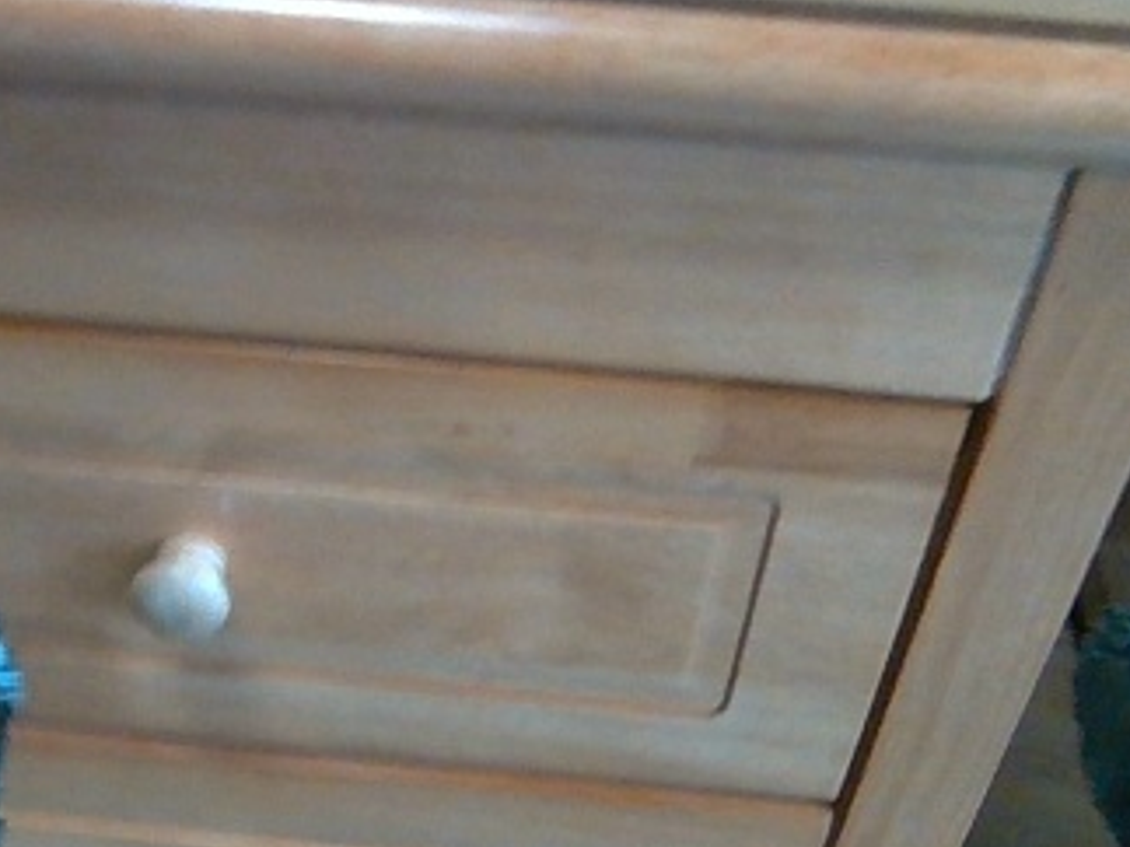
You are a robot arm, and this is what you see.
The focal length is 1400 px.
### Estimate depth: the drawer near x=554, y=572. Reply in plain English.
The drawer near x=554, y=572 sits about 35.6 cm away.

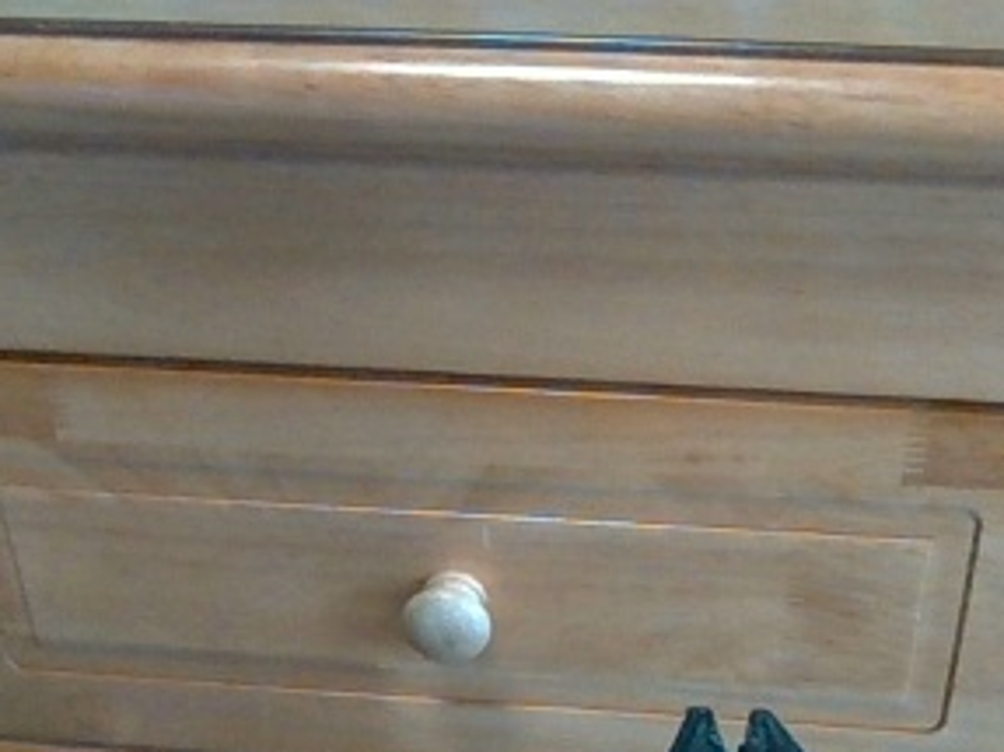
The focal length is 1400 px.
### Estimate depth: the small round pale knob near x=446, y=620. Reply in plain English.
The small round pale knob near x=446, y=620 sits about 39.2 cm away.

